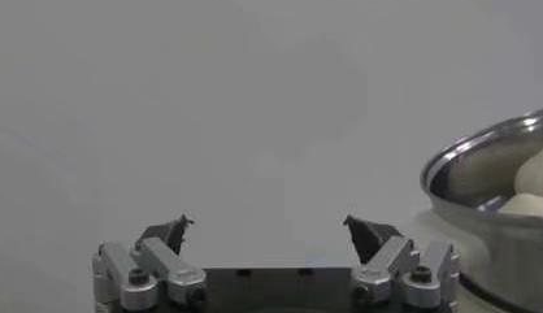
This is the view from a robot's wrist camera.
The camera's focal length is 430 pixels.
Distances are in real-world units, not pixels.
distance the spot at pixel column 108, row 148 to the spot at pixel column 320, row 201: 0.345 meters
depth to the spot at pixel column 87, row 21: 0.608 meters
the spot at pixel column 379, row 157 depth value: 0.691 meters
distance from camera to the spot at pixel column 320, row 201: 0.699 meters
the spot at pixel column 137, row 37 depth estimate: 0.619 meters
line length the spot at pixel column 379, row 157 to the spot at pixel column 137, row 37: 0.420 meters
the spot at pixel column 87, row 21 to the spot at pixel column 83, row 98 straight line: 0.115 meters
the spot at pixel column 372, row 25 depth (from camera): 0.646 meters
